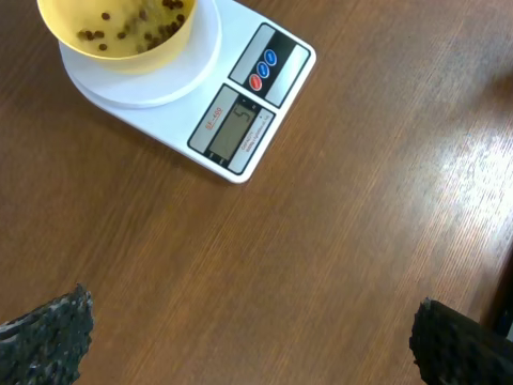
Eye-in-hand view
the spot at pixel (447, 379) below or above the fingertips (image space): below
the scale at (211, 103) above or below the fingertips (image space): above
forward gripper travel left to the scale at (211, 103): 24.4 cm
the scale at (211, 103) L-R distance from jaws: left by 4.2 cm
